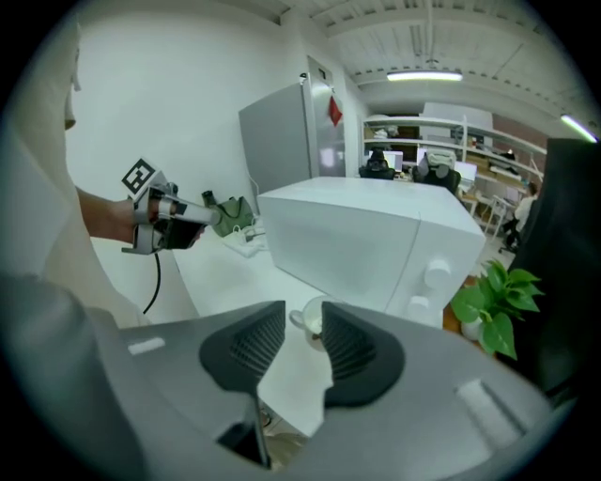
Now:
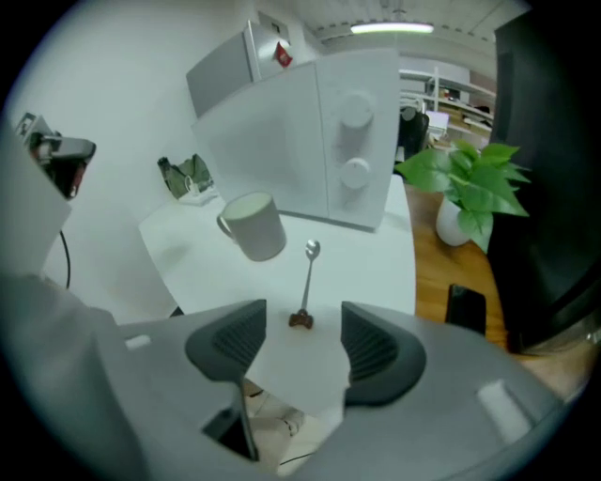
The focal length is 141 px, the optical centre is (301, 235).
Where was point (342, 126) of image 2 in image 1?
[421, 278]
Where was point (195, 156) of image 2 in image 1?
[242, 198]
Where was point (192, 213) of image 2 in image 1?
[239, 266]
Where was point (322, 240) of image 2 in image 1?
hidden
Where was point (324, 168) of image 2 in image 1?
[393, 293]
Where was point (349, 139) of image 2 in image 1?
[422, 286]
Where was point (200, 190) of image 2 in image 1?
[247, 239]
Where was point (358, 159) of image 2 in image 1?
[423, 297]
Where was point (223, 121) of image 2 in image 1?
[302, 216]
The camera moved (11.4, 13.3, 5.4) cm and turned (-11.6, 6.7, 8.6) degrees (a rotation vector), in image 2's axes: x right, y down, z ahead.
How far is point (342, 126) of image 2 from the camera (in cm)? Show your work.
Match in image 1: (421, 278)
Lens distortion: too large to triangulate
Depth ≈ 14.5 cm
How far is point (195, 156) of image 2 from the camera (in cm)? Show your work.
Match in image 1: (242, 198)
Lens distortion: too large to triangulate
Depth ≈ 58.6 cm
